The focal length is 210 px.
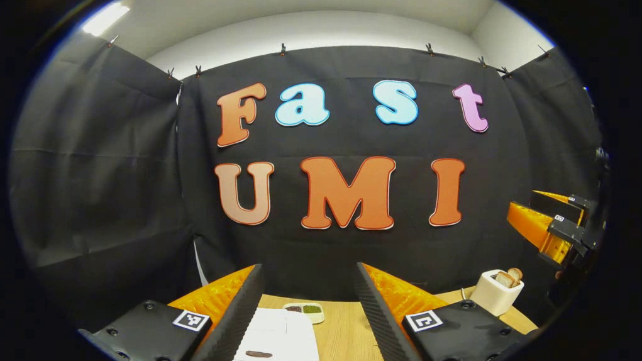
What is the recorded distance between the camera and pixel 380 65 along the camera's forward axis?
2.424ft

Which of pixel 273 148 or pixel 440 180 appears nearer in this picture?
pixel 440 180

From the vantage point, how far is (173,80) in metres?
0.832

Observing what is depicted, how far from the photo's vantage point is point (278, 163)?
79.9 cm

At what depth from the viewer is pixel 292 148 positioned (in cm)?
78.9

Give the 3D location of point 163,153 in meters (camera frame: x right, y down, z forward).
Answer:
(-0.786, -0.165, 0.773)

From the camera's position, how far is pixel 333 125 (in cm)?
75.8

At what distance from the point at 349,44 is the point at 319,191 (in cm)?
88.8

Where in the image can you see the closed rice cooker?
(275, 353)

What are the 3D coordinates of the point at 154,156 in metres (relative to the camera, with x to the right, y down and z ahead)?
(-0.787, -0.141, 0.712)

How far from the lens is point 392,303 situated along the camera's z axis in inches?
3.40

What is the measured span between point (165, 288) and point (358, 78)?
1410 millimetres

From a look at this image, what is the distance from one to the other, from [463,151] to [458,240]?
0.400 m

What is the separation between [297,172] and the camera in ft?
2.564

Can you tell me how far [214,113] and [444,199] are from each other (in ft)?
3.764

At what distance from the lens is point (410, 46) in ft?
2.560

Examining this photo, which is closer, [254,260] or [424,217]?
[424,217]
